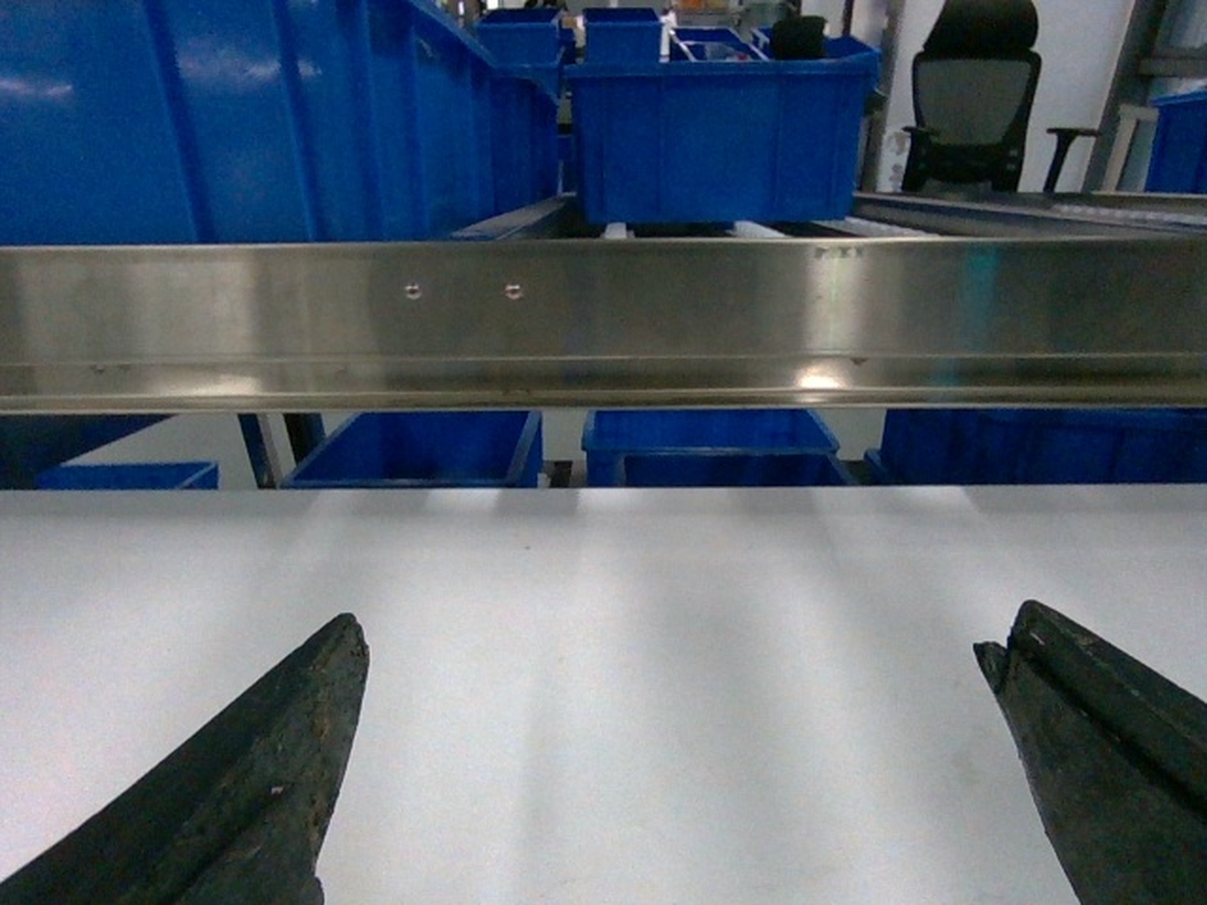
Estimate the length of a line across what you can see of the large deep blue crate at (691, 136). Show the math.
Physical size: about 32.8 cm
Edge pixels: (578, 143), (858, 127)
Size in pixels = sqrt((858 - 578)^2 + (143 - 127)^2) = 280 px
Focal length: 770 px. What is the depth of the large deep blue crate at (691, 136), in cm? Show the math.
Depth = focal length * physical size / size in pixels = 770 * 32.8 / 280 = 90.2 cm
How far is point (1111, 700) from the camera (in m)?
0.08
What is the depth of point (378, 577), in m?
0.46
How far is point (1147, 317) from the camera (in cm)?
45.3
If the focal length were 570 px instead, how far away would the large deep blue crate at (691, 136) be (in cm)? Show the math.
Depth = focal length * physical size / size in pixels = 570 * 32.8 / 280 = 66.8 cm
